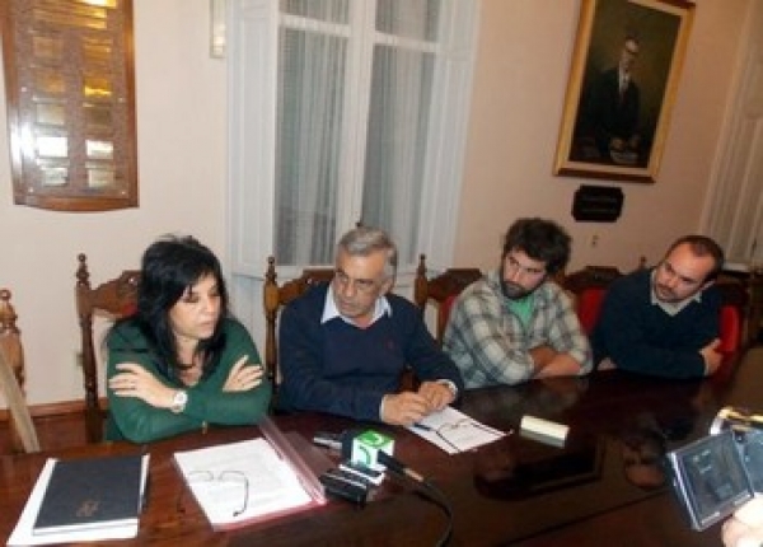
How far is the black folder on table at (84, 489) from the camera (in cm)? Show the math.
Opposite edges: (42, 498), (145, 487)
True size across the line of sight ≈ 16.4 cm
Apparent size = √((145 − 42)² + (498 − 487)²) = 104 px
Focal length ≈ 560 px
Distance from the camera = focal length × true size / apparent size = 560 × 16.4 / 104 = 88.3 cm
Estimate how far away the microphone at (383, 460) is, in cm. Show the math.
Opposite edges: (341, 454), (425, 479)
True size across the line of sight ≈ 16.3 cm
Apparent size = √((425 − 341)² + (479 − 454)²) = 88 px
Distance from the camera = focal length × true size / apparent size = 560 × 16.3 / 88 = 103.7 cm
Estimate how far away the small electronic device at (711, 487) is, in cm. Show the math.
Opposite edges: (694, 440), (727, 517)
True size across the line of sight ≈ 13.8 cm
Apparent size = √((727 − 694)² + (517 − 440)²) = 84 px
Distance from the camera = focal length × true size / apparent size = 560 × 13.8 / 84 = 92.0 cm
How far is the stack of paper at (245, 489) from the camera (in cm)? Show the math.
Opposite edges: (174, 454), (316, 502)
True size across the line of sight ≈ 25.9 cm
Apparent size = √((316 − 174)² + (502 − 454)²) = 150 px
Distance from the camera = focal length × true size / apparent size = 560 × 25.9 / 150 = 96.7 cm
